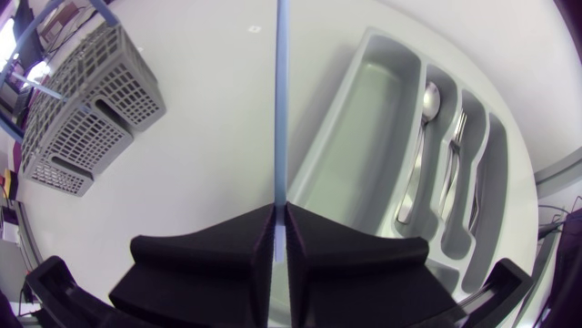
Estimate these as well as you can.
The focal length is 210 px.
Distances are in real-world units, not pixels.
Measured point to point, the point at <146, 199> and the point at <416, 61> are 38 cm apart.
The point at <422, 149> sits 22 cm from the camera.
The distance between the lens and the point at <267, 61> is 27 cm.
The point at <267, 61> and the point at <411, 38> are 29 cm apart.
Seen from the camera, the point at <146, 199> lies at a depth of 20 cm.
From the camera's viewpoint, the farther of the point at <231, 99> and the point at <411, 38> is the point at <411, 38>.
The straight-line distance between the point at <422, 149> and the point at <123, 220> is 39 cm.
